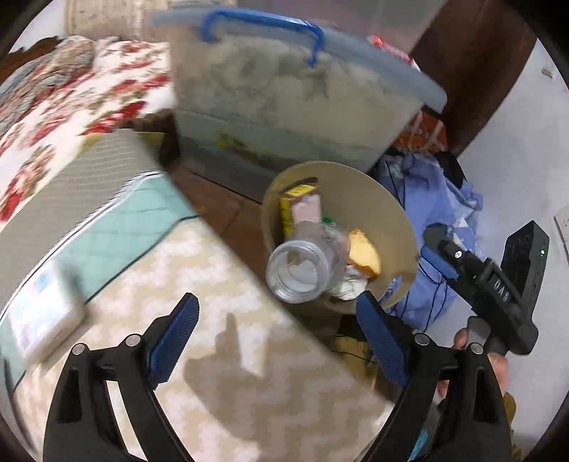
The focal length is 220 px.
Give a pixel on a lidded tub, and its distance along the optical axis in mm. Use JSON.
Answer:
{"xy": [302, 107], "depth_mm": 256}

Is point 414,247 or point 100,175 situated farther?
point 414,247

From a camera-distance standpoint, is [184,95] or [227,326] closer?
[227,326]

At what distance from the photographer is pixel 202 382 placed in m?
0.132

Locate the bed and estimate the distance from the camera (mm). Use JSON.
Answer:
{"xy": [221, 355], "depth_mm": 146}

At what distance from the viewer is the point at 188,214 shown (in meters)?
0.202

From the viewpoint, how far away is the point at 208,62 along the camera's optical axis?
0.231 meters

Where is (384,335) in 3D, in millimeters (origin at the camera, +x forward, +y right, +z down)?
(75, 43, 39)

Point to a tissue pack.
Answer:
(43, 316)

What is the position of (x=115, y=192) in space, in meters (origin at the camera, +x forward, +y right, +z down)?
(0.196, -0.189, -0.053)

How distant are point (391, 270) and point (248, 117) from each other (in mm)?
317

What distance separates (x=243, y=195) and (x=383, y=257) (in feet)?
1.072

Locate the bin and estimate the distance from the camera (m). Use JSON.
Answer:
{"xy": [398, 227], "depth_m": 0.292}

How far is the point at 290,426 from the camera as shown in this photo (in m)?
0.125

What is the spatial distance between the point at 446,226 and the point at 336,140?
50.7cm

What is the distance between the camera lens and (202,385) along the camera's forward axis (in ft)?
0.428

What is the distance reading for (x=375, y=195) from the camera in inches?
12.20

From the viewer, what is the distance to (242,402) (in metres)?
0.130

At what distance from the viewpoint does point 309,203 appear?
0.284 m

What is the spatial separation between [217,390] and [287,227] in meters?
0.225

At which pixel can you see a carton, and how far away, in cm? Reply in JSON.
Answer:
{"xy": [302, 210], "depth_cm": 28.8}

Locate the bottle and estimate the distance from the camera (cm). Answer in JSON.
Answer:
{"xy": [306, 267], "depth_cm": 14.8}

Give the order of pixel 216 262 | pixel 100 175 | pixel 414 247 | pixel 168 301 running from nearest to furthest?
pixel 168 301
pixel 216 262
pixel 100 175
pixel 414 247
